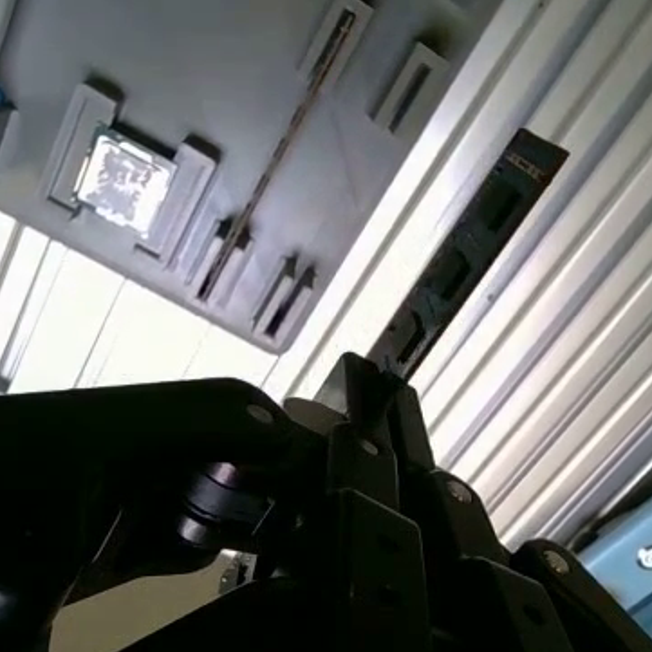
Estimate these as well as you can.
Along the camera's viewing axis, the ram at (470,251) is 14.0cm out.
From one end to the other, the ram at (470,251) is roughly 5.4cm.
